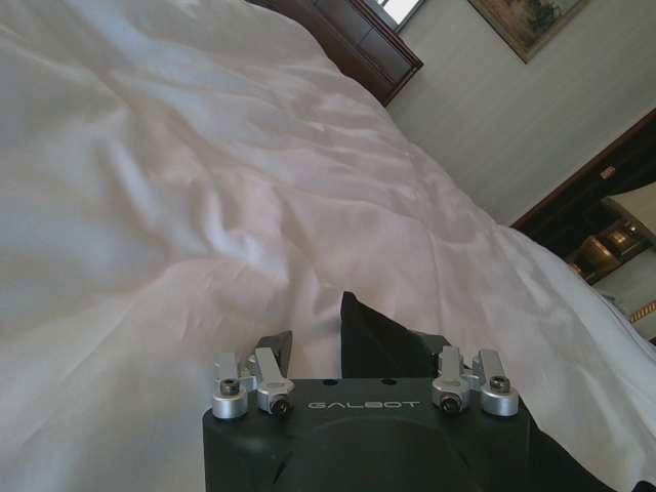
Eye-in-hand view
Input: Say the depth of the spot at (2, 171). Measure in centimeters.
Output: 15.6 centimeters
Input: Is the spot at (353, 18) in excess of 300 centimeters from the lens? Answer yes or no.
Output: no
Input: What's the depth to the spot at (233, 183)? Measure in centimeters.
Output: 31.1 centimeters
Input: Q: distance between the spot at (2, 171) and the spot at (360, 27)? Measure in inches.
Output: 108.6 inches
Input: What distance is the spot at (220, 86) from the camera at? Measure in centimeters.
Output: 41.0 centimeters
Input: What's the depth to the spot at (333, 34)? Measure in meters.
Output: 2.554 meters
